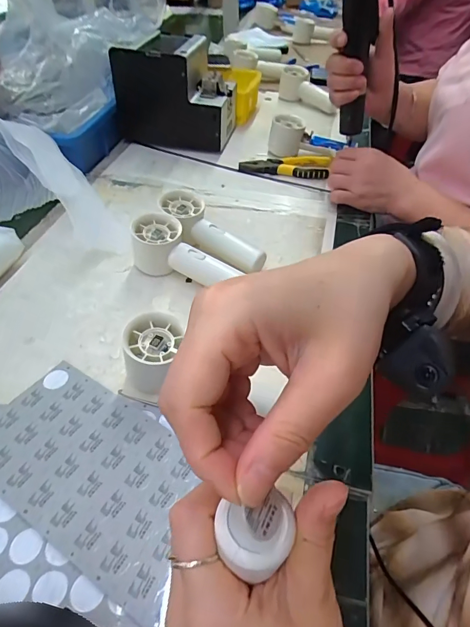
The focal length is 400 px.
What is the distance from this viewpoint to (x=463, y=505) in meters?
0.385

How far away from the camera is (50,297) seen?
0.444m

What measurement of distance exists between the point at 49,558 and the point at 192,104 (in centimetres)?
62.8

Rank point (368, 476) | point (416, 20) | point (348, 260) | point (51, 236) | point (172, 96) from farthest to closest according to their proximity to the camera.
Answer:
1. point (416, 20)
2. point (172, 96)
3. point (51, 236)
4. point (368, 476)
5. point (348, 260)

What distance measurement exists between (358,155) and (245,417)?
489 millimetres

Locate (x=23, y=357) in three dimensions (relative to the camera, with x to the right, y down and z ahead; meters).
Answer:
(-0.206, 0.043, 0.392)

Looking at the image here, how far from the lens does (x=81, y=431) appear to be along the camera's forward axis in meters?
0.337

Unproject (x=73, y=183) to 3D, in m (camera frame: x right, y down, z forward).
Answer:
(-0.210, -0.169, 0.524)

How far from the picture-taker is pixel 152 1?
64.8 cm

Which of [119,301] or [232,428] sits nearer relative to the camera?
[232,428]

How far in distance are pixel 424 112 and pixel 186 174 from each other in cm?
39.9

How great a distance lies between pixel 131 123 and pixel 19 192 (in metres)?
0.222

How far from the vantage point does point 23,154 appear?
1.686 feet

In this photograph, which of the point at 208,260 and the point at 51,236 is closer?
the point at 208,260

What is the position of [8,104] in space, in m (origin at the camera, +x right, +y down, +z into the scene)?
(-0.360, -0.331, 0.641)

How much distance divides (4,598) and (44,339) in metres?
0.218

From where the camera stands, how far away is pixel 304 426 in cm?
14.3

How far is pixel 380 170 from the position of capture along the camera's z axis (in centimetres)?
55.0

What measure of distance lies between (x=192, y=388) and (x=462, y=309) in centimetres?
21.0

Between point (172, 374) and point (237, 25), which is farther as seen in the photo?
point (237, 25)

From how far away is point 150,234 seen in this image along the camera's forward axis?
18.14 inches

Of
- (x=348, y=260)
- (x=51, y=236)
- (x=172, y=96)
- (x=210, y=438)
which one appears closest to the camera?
(x=210, y=438)

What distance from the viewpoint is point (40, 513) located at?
295mm
